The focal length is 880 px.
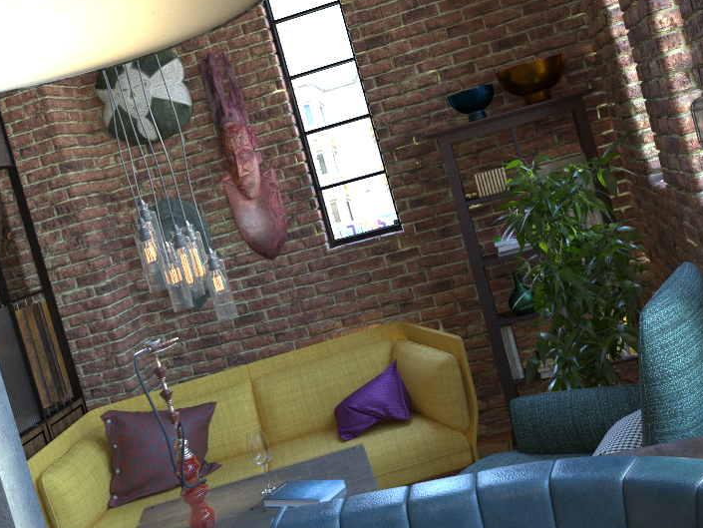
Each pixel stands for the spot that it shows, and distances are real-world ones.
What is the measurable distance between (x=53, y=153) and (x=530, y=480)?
10.7 ft

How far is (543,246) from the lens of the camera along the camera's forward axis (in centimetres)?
348

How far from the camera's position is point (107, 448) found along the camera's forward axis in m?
4.29

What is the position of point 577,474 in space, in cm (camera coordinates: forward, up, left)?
(206, -48, -52)

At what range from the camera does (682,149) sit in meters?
2.82

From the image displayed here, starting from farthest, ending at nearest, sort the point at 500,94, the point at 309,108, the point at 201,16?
the point at 309,108, the point at 500,94, the point at 201,16

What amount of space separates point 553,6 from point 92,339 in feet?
9.51

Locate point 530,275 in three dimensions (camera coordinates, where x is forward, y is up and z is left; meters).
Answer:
(3.28, -0.04, -0.66)

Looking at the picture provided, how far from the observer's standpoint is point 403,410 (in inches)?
164

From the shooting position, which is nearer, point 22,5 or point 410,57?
point 22,5

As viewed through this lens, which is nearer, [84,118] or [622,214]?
[622,214]

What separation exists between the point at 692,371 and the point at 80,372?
10.9ft

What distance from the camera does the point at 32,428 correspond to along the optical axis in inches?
163

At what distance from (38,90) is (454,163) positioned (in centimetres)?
215

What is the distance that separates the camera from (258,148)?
4.67 meters

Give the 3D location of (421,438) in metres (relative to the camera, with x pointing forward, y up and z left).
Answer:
(4.00, -0.78, -0.31)

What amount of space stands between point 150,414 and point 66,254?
0.99 metres

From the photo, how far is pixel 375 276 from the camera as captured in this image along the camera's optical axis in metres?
4.67

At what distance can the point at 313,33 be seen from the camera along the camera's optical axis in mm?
4643

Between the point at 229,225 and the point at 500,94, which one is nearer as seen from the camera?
the point at 500,94

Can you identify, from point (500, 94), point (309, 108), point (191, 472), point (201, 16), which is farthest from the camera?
point (309, 108)

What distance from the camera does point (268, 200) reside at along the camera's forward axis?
15.2 feet

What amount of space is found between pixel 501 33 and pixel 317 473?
2.33m
